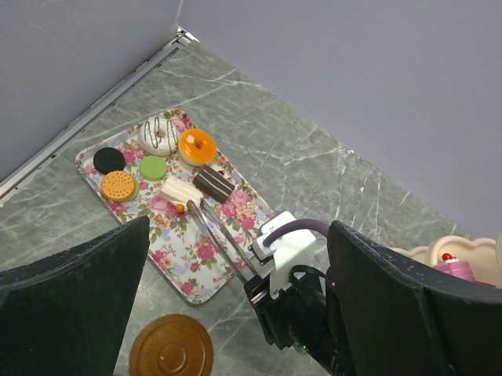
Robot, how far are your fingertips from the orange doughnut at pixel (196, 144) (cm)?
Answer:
40.7 cm
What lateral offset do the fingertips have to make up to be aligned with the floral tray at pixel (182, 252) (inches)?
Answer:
3.9 in to the left
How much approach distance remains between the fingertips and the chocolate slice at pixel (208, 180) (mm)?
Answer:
258 mm
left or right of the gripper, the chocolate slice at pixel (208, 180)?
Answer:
Left
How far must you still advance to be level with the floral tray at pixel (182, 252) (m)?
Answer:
0.144 m
